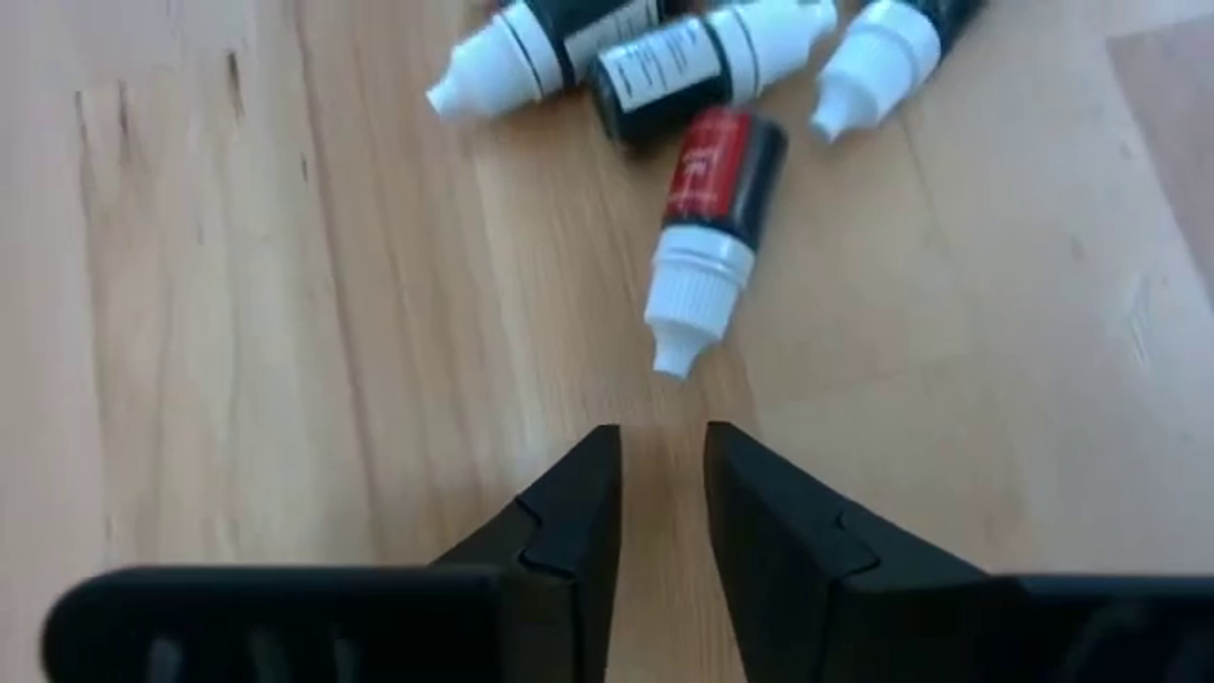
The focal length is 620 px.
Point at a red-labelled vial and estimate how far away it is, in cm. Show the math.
Pixel: (735, 143)
Endpoints: (669, 373), (745, 110)
Span in the image = sqrt((745 - 669)**2 + (373 - 110)**2) = 274 px
Physical span ~ 4.8 cm
Distance from the camera = focal length * physical span / span in the image = 620 * 4.8 / 274 = 10.9 cm
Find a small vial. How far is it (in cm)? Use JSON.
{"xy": [706, 63], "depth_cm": 11.0}
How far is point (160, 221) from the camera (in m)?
0.132
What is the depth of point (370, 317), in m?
0.125
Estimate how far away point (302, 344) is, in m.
0.125
